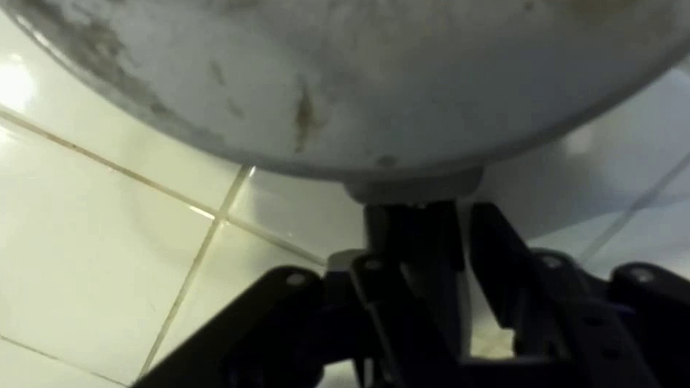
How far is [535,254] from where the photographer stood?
13.2cm

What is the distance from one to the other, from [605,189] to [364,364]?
97mm

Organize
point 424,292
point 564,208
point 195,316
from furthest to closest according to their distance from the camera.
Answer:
point 195,316 → point 564,208 → point 424,292

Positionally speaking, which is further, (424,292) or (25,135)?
(25,135)

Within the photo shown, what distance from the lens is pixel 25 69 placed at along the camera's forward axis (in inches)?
6.19

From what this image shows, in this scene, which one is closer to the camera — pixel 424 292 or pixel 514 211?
pixel 424 292

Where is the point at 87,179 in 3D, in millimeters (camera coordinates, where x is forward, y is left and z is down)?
(179, 87, -5)

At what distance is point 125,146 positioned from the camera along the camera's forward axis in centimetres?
17.0

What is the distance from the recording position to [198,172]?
0.569 ft

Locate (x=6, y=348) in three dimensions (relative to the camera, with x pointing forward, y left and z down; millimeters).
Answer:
(236, 149, 68)

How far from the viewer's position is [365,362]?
11.3cm

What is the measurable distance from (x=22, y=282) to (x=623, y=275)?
8.29 inches

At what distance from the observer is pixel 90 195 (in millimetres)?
183

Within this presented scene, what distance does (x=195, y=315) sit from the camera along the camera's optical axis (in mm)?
213

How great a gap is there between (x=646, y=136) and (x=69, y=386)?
10.06 inches

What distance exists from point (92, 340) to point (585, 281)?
0.197 meters

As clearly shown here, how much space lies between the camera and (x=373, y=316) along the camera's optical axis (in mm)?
100

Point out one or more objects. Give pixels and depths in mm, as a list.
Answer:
- handle [421,240]: 150 mm
